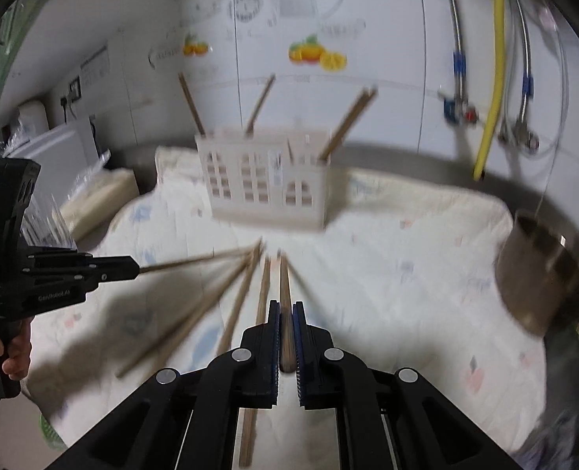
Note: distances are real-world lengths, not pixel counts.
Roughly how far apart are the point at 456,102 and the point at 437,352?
1.158 feet

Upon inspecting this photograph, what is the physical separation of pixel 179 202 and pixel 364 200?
1.148ft

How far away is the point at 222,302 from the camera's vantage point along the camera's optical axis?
25.2cm

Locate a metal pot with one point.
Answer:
(538,271)

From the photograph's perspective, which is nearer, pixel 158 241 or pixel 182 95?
pixel 158 241

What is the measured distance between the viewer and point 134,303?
0.246 meters

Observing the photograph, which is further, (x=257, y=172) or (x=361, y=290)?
(x=257, y=172)

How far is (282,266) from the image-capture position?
291mm

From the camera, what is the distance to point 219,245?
339 mm

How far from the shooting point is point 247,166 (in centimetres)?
31.7

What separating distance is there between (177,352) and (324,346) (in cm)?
18.2

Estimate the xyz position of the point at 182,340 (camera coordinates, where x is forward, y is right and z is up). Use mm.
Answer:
(208, -107, -105)

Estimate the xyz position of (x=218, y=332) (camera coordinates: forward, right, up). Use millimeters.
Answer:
(219, -70, -97)

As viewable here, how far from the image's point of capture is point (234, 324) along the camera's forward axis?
0.227m

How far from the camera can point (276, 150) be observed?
11.47 inches

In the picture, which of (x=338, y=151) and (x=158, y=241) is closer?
(x=158, y=241)

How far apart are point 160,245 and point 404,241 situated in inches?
14.71

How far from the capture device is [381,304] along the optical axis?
244 mm

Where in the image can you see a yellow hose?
[498, 79]
